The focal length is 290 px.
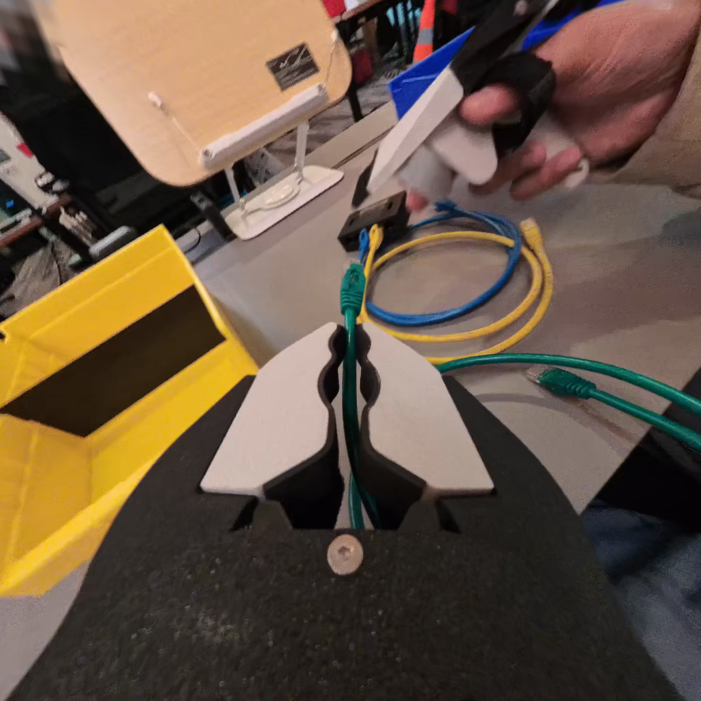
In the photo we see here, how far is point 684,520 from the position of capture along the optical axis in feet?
0.870

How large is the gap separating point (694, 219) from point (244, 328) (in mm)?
433

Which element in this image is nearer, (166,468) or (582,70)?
(166,468)

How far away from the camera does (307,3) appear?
0.419 metres

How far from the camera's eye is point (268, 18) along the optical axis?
1.338 ft

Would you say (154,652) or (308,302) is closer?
(154,652)

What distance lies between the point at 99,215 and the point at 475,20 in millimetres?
2881

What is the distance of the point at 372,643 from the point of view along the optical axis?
0.040 metres

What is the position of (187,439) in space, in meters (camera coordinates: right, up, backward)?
(-0.041, -0.022, -0.073)

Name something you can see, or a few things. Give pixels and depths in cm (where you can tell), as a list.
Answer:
- blue cord (455,313)
- yellow bin (95,360): 27.6 cm
- yellow plug (375,234): 33.1 cm
- yellow cord (492,329)
- green ethernet cord (349,402)
- grey counter (280,288): 38.2 cm

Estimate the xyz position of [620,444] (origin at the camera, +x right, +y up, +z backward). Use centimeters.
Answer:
(15.2, -5.3, -16.6)

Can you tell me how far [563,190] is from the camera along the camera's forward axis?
0.315 meters

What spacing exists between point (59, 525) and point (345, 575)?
0.306 m

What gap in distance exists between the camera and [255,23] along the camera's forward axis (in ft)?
1.326

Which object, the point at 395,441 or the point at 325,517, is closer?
the point at 395,441

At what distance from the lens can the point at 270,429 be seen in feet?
0.249

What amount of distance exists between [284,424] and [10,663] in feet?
1.050

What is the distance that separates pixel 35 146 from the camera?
3.777 ft
